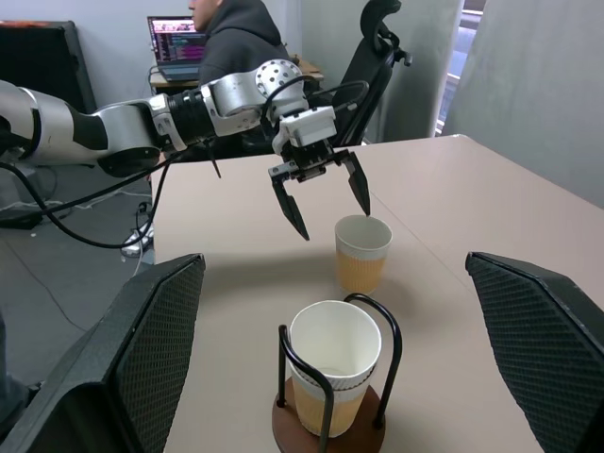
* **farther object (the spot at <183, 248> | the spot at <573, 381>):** the spot at <183, 248>
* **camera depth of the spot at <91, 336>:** 6.5 centimetres
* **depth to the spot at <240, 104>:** 40.0 centimetres
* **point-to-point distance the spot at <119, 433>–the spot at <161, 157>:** 42.9 centimetres
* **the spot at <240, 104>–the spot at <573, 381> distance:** 38.6 centimetres
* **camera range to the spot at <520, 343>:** 8.0 centimetres
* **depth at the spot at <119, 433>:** 6.1 centimetres
